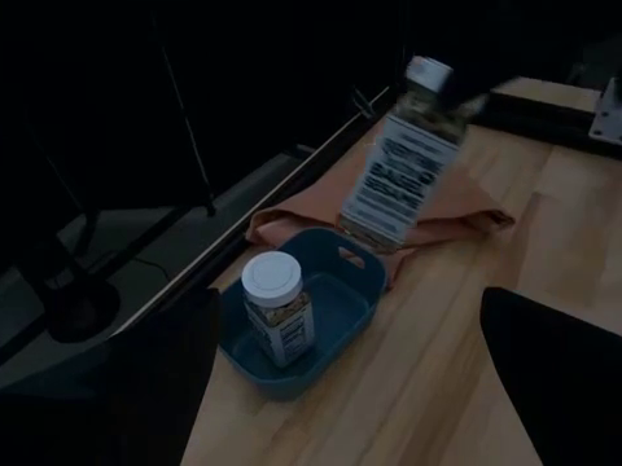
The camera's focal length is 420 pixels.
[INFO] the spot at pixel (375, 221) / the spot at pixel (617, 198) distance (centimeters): 41.6
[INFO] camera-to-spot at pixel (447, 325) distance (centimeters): 39.4
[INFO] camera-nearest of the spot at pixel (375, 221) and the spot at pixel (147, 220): spot at pixel (375, 221)
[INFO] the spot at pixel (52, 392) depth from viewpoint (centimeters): 5.6
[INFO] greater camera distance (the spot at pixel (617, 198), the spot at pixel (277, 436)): spot at pixel (617, 198)
